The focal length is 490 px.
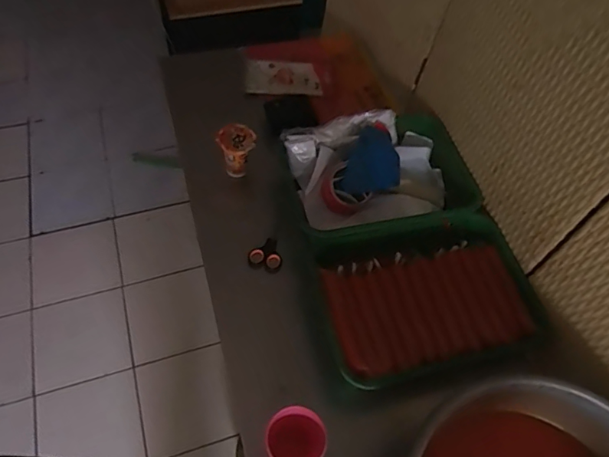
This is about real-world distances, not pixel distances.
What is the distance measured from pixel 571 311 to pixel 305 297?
0.468 meters

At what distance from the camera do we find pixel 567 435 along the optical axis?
69.4cm

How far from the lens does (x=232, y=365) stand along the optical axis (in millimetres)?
1012

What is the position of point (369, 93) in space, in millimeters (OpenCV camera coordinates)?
(154, -318, 1150)

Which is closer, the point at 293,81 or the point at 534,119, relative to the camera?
the point at 534,119

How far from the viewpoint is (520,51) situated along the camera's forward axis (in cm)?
77.1

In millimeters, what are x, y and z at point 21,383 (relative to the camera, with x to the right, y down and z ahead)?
(-979, 535, 1689)

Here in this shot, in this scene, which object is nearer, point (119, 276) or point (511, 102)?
point (511, 102)

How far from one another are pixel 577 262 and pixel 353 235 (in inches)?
13.57

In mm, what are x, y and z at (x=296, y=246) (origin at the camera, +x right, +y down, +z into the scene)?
(-15, 35, 936)

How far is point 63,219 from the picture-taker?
200.8 centimetres

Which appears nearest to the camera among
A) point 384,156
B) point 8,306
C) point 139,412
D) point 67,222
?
point 384,156

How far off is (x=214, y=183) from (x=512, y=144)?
57.7 cm

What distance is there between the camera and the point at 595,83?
63.5cm

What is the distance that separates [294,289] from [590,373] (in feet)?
1.704

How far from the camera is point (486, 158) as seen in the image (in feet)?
2.902

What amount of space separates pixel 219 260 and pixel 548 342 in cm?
60.5

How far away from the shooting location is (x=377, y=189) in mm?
940

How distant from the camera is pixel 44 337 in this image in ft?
5.697

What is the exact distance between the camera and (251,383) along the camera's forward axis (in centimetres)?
100.8

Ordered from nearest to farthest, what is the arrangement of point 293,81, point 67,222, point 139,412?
point 293,81
point 139,412
point 67,222

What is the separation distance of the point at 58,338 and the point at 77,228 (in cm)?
47.2
